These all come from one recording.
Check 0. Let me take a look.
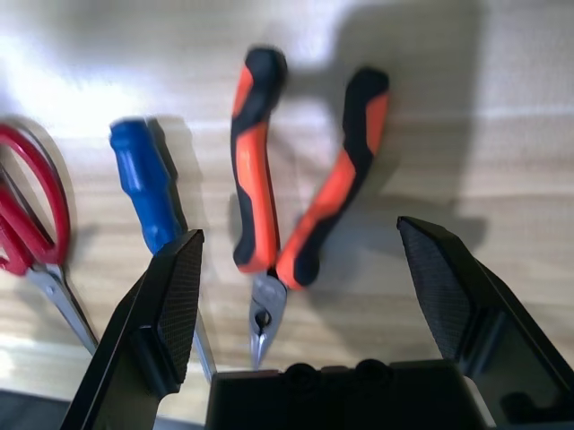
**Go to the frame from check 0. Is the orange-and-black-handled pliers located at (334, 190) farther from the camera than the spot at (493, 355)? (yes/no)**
Yes

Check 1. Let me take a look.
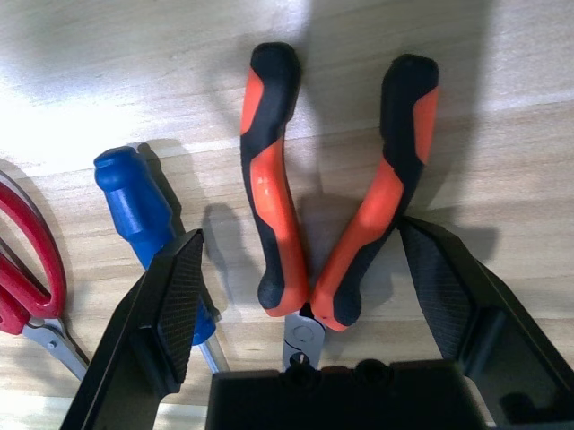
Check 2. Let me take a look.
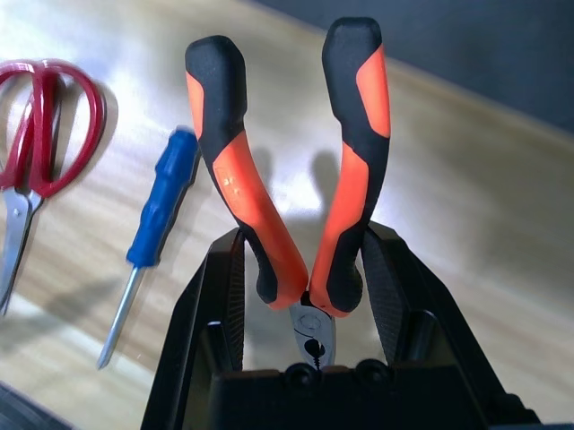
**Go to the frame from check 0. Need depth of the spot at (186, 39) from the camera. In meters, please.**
0.142

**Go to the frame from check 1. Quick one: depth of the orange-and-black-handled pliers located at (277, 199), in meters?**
0.116

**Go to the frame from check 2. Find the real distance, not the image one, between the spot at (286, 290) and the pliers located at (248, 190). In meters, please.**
0.038

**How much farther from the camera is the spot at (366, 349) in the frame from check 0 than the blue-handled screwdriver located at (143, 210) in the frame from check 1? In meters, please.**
0.057

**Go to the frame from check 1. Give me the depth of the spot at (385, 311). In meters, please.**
0.149

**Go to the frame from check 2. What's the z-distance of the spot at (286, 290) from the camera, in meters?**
0.122

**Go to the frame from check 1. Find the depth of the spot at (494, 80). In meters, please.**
0.103

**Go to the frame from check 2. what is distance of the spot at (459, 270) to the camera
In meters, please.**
0.232

